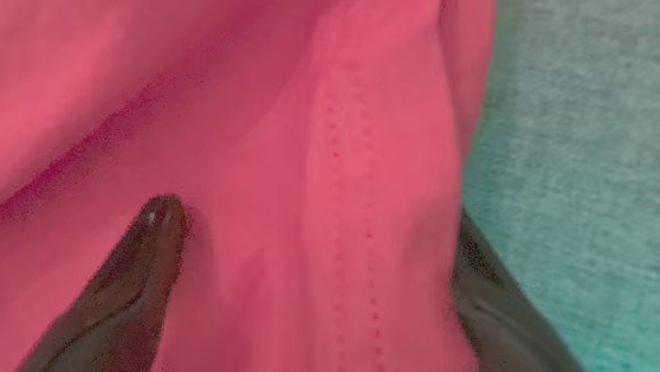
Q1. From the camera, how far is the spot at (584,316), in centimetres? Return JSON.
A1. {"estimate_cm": 9.0}

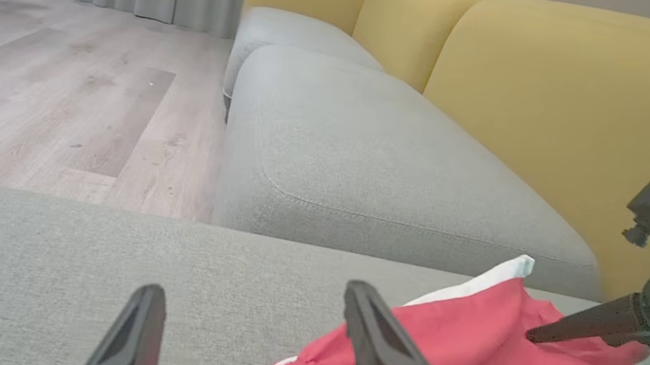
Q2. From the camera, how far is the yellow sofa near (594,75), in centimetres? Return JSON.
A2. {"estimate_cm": 96.7}

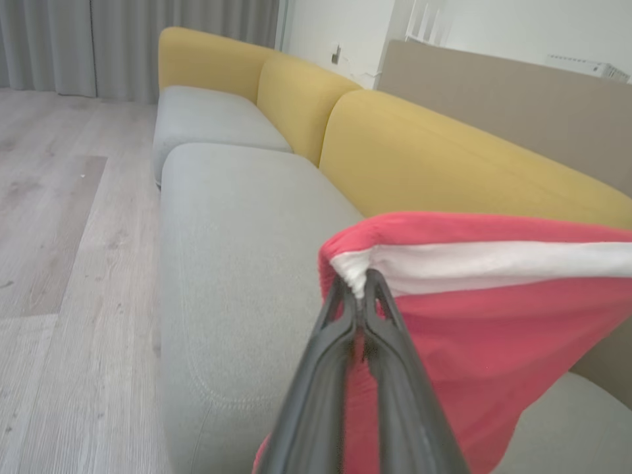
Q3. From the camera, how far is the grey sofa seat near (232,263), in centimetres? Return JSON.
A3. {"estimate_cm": 66.0}

